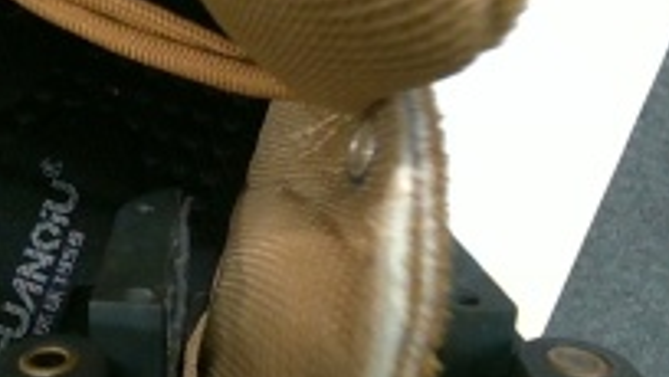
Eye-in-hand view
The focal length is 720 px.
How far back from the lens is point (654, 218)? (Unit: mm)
Roughly 946 mm from the viewpoint.
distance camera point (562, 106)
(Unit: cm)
About 23.7 cm.
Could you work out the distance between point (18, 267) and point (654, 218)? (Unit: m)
About 0.916 m, straight-line.
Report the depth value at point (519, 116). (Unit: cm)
Approximately 22.9 cm.
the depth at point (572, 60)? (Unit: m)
Roughly 0.239 m from the viewpoint.
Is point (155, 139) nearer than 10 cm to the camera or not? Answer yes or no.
no
